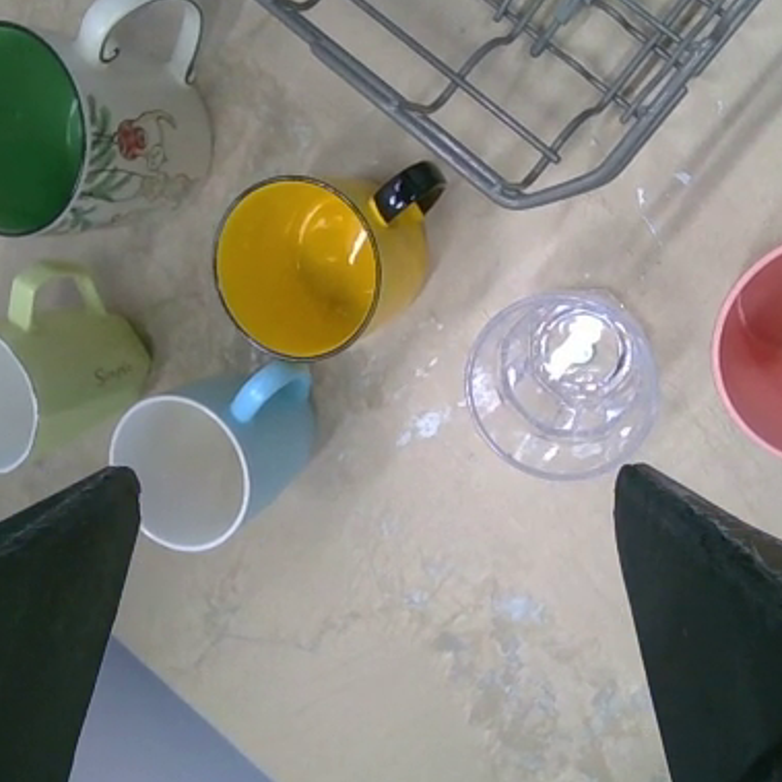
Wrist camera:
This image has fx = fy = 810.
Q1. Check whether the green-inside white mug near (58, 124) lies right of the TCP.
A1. no

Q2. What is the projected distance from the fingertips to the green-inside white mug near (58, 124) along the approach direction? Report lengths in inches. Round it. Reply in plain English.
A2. In the gripper's forward direction, the gap from the tips to the green-inside white mug near (58, 124) measures 13 inches.

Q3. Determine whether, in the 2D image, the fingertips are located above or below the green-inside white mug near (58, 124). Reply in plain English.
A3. The fingertips appear below the green-inside white mug near (58, 124) in the 2D image.

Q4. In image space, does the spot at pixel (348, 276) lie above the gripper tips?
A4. Yes.

